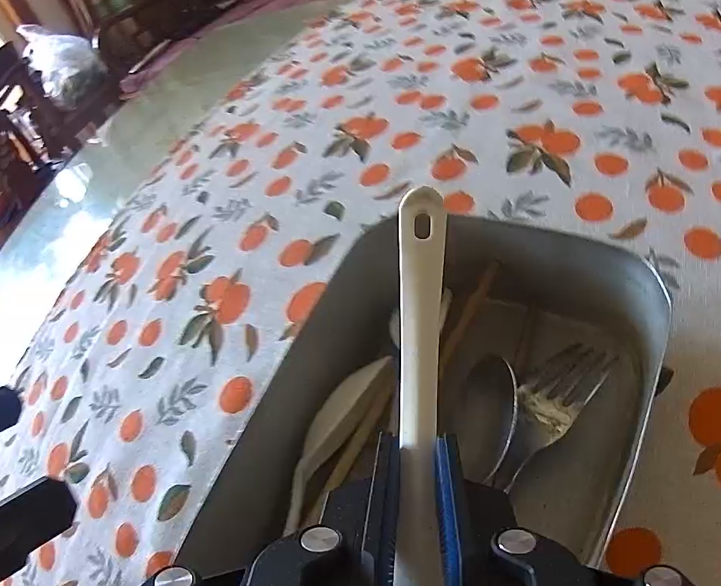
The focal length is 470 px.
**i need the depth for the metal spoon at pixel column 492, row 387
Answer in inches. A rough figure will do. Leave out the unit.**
7

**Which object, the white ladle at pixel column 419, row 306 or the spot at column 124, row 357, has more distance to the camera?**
spot at column 124, row 357

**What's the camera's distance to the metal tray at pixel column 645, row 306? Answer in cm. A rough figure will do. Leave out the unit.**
14

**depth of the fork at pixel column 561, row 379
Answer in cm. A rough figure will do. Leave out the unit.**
17

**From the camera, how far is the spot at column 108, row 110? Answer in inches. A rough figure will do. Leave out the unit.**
59

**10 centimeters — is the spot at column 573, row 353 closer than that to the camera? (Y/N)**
N

